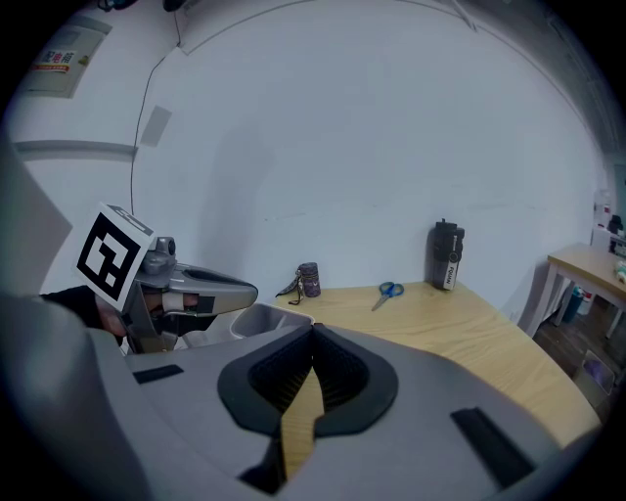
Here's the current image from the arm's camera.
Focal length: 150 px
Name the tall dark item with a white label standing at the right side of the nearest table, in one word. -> Bottle
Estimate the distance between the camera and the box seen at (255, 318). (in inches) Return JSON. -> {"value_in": 9.4}
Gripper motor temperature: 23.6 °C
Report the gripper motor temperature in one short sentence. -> The gripper motor temperature is 23.6 °C.
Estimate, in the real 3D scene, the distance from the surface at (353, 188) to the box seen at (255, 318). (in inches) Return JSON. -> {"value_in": 15.3}
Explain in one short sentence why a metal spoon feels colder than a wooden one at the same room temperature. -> Metal conducts heat away from your hand faster than wood does.
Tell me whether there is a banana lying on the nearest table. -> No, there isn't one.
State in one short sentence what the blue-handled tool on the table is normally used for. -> It is normally used for cutting things such as paper or string.
